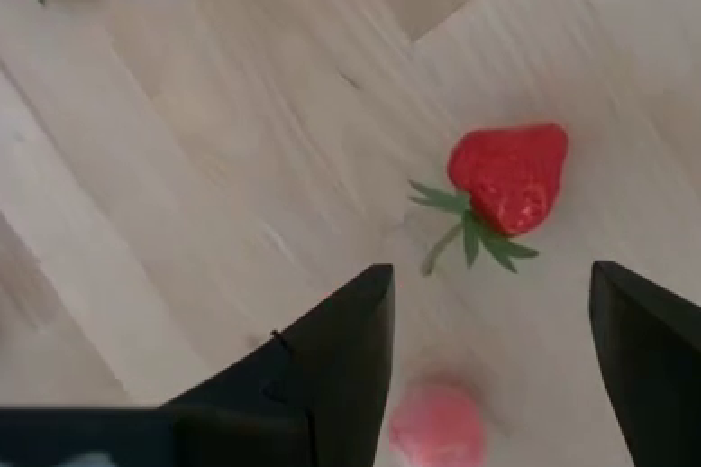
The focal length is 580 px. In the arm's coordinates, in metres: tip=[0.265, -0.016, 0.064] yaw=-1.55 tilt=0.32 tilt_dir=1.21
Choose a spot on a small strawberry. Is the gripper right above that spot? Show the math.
Small strawberry: at (507, 163)
Spot straight below the gripper: (529, 215)
Error right in the picture ~ -0.007 m
Error up in the picture ~ 0.014 m
Picture right, in the arm's axes = (cos(yaw), sin(yaw)) = (cos(-1.55), sin(-1.55)) = (0.021, -1.000)
Picture up, in the arm's axes = (-sin(yaw), cos(yaw)) = (1.000, 0.021)
Move = error right * picture right + error up * picture up = -0.007 * (0.021, -1.000) + 0.014 * (1.000, 0.021) = (0.014, 0.007) m
Goal = tip + move = (0.265, -0.016) + (0.014, 0.007) = (0.279, -0.009) m
Length of the move = sqrt(0.014**2 + 0.007**2) = 0.016 m
Lined up (within 0.02 m)? 0.016 < 0.02, so yes
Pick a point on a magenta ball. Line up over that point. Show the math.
Magenta ball: at (435, 424)
Spot straight below the gripper: (529, 215)
Error right in the picture ~ -0.026 m
Error up in the picture ~ -0.071 m
Picture right, in the arm's axes = (cos(yaw), sin(yaw)) = (cos(-1.55), sin(-1.55)) = (0.021, -1.000)
Picture up, in the arm's axes = (-sin(yaw), cos(yaw)) = (1.000, 0.021)
Move = error right * picture right + error up * picture up = -0.026 * (0.021, -1.000) + (-0.071) * (1.000, 0.021) = (-0.072, 0.025) m
Goal = tip + move = (0.265, -0.016) + (-0.072, 0.025) = (0.193, 0.009) m
Length of the move = sqrt((-0.072)**2 + 0.025**2) = 0.076 m
Lined up before the move (within 0.02 m)? 0.076 >= 0.02, so no
